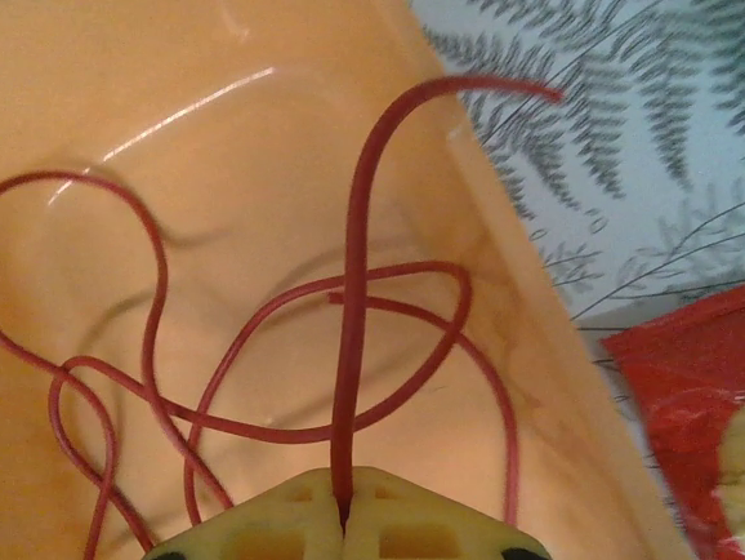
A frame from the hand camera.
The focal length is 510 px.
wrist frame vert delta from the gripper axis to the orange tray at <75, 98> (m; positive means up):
0.064
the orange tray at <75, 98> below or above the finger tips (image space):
above
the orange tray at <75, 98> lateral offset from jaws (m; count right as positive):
-0.084
